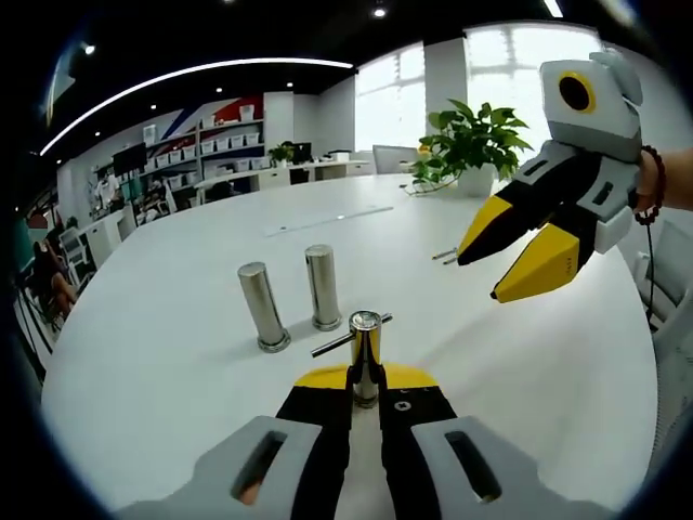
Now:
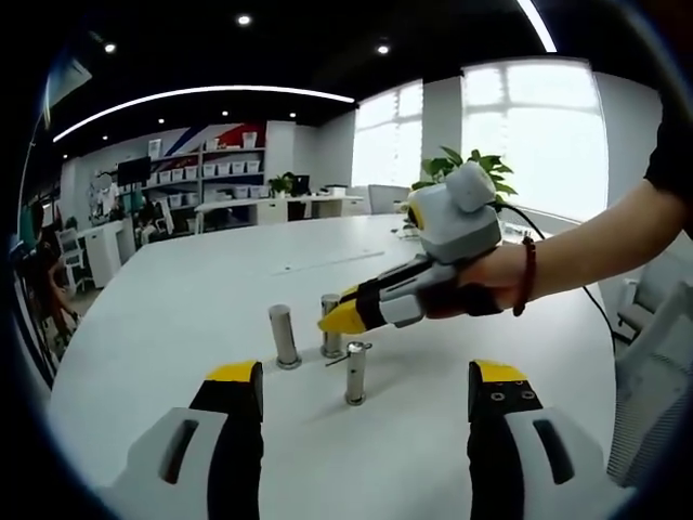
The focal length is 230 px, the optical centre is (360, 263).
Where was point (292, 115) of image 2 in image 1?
[290, 85]
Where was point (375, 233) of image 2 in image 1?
[382, 190]
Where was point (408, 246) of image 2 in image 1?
[419, 201]
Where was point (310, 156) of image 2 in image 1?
[310, 124]
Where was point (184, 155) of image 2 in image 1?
[181, 136]
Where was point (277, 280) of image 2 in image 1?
[271, 241]
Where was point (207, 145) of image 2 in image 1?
[203, 123]
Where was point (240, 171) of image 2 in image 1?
[240, 145]
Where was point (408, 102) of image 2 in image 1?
[409, 64]
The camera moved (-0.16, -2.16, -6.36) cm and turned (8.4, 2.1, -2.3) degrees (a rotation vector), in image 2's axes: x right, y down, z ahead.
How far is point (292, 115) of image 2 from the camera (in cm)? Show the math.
In image 1: (290, 85)
Lens distortion: too large to triangulate
Estimated depth ~ 478.3 cm
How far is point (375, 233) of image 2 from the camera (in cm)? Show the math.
In image 1: (382, 190)
Lens distortion: small
Without the rotation = (382, 190) rotated by (-8.4, -2.1, 2.3) degrees = (375, 227)
Disparity in y = 227 - 233 = -6 px, too small to triangulate
Estimated depth ~ 84.8 cm
